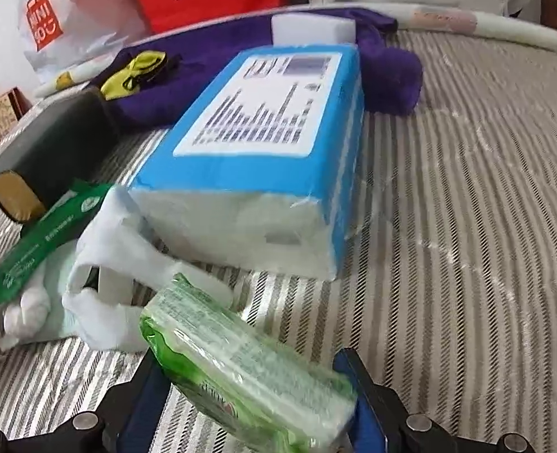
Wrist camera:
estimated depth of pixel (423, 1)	0.358m.
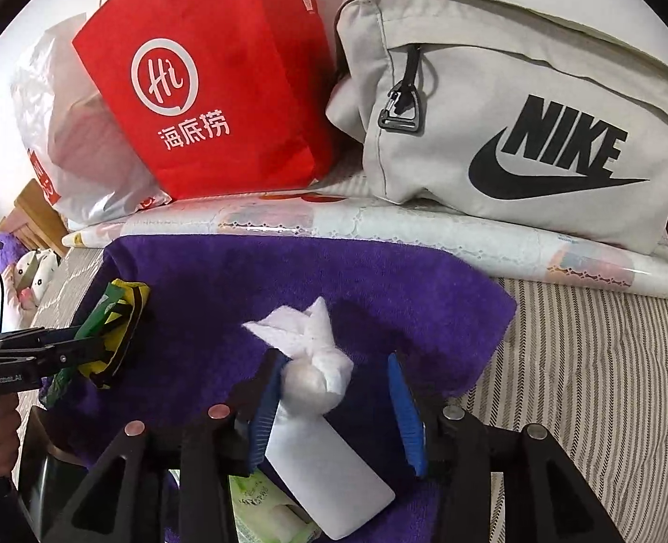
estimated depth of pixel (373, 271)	0.174m.
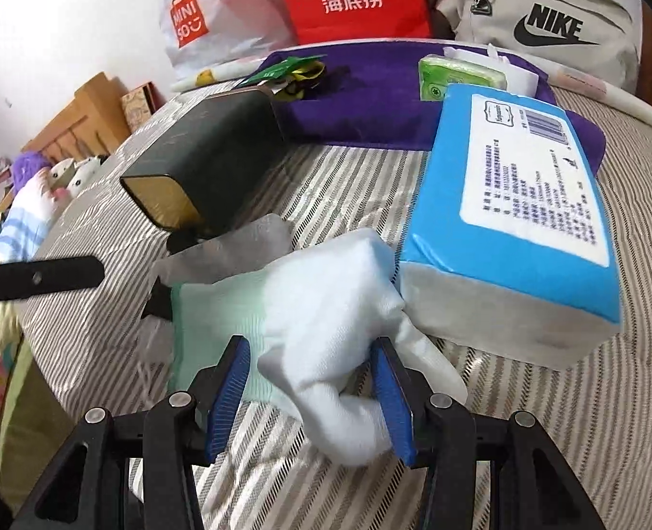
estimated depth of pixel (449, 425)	0.066m.
